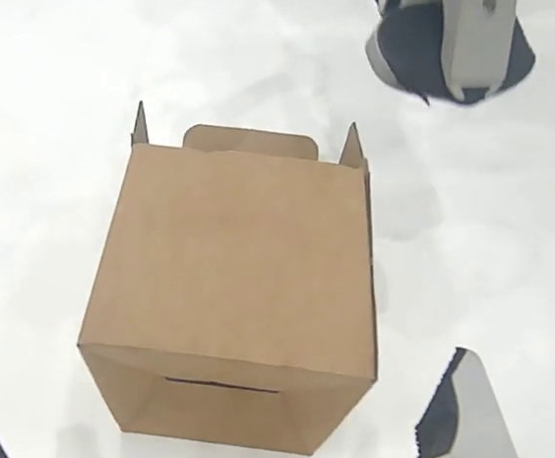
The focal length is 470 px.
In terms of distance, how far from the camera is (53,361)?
19.2cm

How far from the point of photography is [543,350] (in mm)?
233

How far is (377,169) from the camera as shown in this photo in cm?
30.1

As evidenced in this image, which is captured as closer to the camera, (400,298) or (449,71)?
(449,71)

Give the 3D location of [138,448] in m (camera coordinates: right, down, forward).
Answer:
(-0.055, 0.087, 0.173)

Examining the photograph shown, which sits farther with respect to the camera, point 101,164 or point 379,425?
point 101,164

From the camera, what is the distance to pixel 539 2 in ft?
1.53

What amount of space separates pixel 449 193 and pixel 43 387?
24.3cm

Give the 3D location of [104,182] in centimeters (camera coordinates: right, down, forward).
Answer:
(-9.7, -2.7, 26.6)

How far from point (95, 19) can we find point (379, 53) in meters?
0.26

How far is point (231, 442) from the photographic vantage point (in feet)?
0.58

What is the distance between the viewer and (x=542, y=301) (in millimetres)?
252

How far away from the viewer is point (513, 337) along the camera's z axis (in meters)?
0.24

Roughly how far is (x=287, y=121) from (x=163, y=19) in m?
0.14

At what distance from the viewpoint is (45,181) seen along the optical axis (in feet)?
0.86

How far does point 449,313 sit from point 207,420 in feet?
0.45

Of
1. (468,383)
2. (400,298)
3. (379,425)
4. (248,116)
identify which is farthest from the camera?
(248,116)

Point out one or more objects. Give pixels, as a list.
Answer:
- carton [233, 295]
